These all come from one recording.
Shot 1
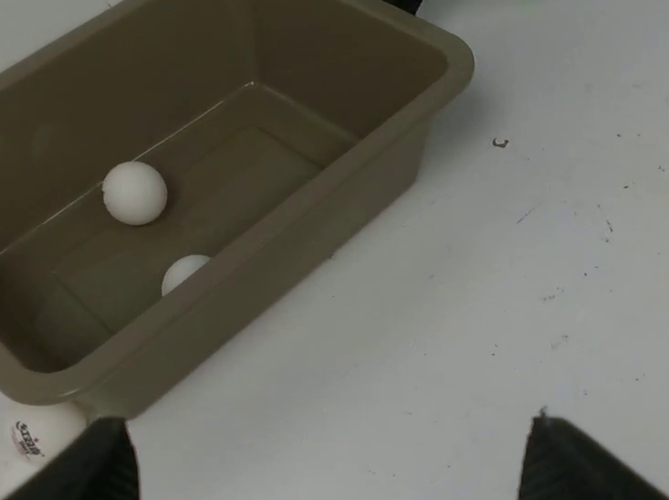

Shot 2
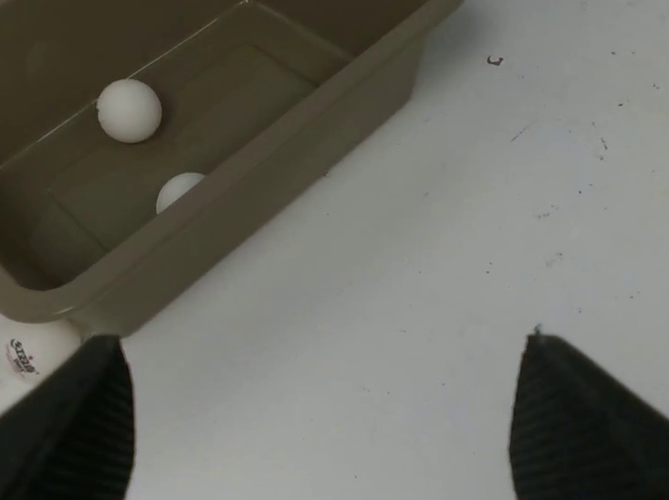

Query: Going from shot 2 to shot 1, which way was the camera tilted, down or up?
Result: Up.
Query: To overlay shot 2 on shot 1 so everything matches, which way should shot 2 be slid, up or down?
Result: Down.
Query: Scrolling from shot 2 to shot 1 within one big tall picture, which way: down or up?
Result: Up.
